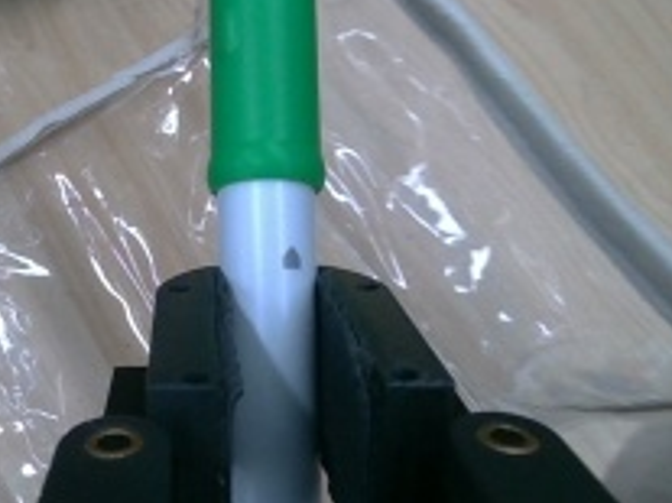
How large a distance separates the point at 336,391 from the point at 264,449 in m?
0.01

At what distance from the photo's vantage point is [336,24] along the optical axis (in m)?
0.37

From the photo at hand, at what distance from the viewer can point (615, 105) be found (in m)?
0.38

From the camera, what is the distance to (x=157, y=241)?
320 mm

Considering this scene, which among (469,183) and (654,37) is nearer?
(469,183)

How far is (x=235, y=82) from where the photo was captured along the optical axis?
115 millimetres

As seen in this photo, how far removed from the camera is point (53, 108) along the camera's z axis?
12.99 inches

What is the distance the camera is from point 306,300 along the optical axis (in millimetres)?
107

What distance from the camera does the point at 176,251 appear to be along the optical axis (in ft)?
1.05

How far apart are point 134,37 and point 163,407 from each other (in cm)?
31.5

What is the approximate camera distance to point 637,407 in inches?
13.27

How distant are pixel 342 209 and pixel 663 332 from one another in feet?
0.51

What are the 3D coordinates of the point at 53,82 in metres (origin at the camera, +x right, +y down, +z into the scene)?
(-0.140, -0.085, 0.335)

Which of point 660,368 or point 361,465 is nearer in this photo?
point 361,465

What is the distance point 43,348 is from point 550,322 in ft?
0.75

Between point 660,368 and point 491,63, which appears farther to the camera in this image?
point 491,63

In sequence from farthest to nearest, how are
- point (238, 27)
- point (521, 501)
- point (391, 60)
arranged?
point (391, 60) > point (238, 27) > point (521, 501)

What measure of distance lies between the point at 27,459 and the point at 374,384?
0.26 m

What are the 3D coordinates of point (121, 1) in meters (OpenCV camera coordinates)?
(-0.110, -0.129, 0.354)

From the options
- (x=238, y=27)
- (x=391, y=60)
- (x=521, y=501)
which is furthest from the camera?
(x=391, y=60)

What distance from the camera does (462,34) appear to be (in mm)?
376

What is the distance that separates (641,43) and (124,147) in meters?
0.26

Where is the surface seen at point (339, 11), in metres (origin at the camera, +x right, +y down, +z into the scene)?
(0.000, -0.122, 0.371)
